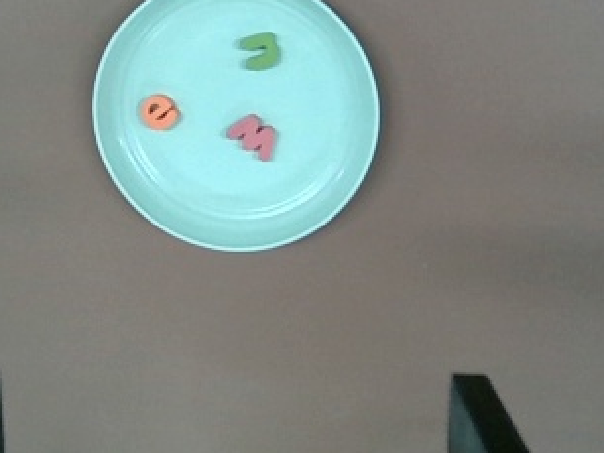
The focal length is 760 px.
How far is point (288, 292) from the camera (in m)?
0.582
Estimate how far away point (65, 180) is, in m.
0.573
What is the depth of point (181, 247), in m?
0.579
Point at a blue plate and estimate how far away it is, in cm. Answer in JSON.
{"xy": [195, 180], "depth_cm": 56.1}
